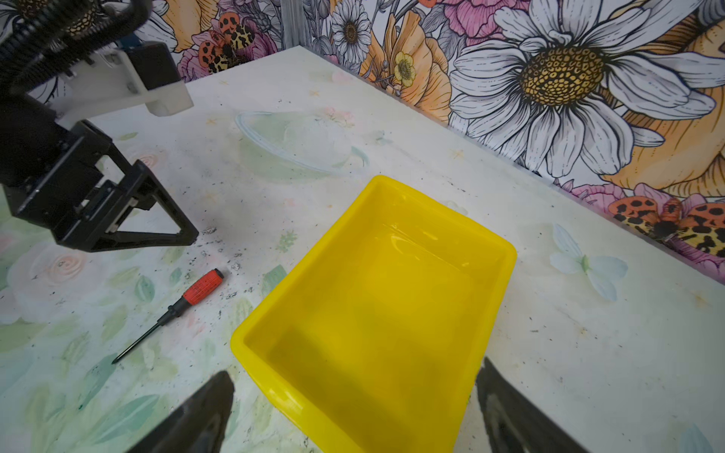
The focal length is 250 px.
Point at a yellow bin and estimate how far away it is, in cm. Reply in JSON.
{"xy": [361, 345], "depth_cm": 27.3}
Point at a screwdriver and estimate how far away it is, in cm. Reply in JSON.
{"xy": [207, 284], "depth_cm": 28.5}
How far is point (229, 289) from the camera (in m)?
0.300
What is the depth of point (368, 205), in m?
0.307
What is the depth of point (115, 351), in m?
0.258
